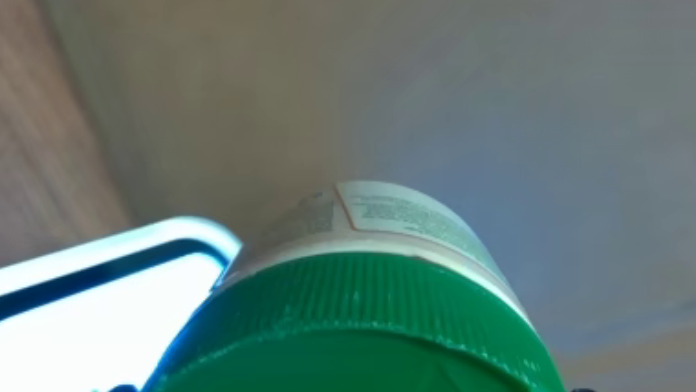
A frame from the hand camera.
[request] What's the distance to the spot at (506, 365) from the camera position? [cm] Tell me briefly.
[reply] The spot at (506, 365) has a depth from the camera of 6.4 cm.
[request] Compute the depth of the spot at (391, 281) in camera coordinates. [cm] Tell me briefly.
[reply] The spot at (391, 281) appears at a camera distance of 7.4 cm.
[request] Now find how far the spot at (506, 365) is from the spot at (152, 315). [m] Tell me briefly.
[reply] A string stretched from the spot at (152, 315) to the spot at (506, 365) would measure 0.145 m.
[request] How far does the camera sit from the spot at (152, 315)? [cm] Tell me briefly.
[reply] Looking through the camera, the spot at (152, 315) is about 18.5 cm away.
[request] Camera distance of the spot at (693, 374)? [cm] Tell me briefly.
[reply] The spot at (693, 374) sits 17.5 cm from the camera.
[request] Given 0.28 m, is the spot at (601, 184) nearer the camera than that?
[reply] Yes
